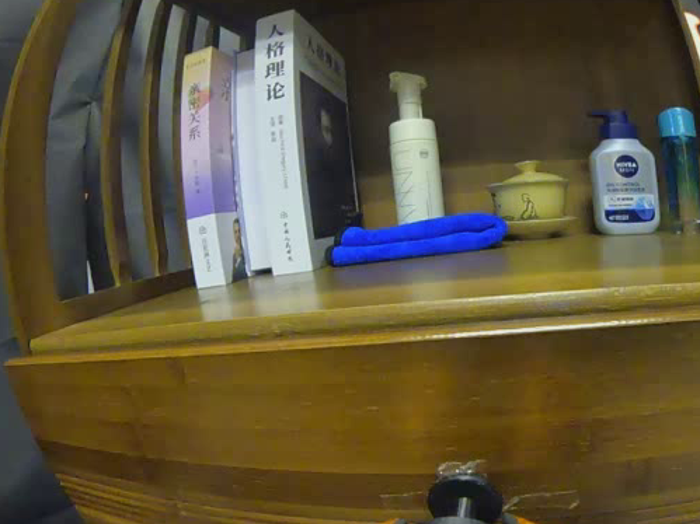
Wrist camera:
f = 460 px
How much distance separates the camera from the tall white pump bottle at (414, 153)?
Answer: The tall white pump bottle at (414, 153) sits 39.1 cm from the camera.
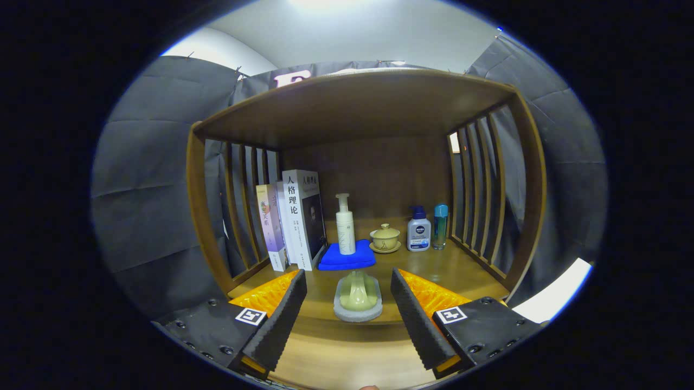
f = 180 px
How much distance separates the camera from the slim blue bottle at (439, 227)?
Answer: The slim blue bottle at (439, 227) sits 41.2 cm from the camera.
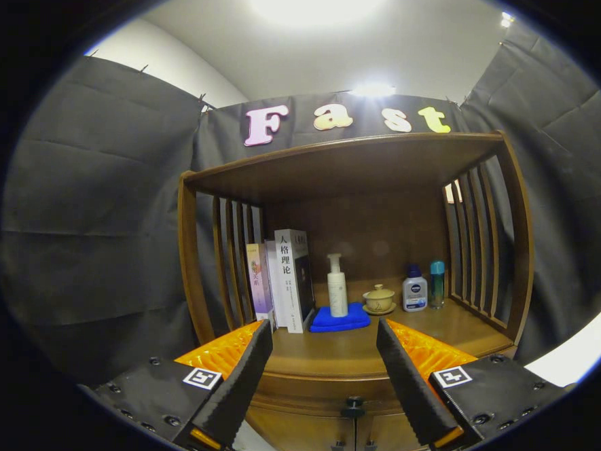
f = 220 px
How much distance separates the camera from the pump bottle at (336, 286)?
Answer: The pump bottle at (336, 286) sits 49.2 cm from the camera.
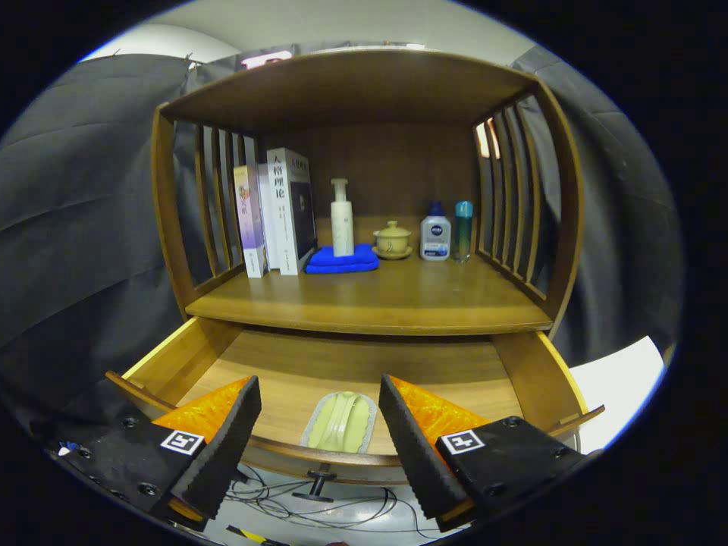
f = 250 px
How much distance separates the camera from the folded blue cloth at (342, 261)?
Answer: The folded blue cloth at (342, 261) sits 44.6 cm from the camera.
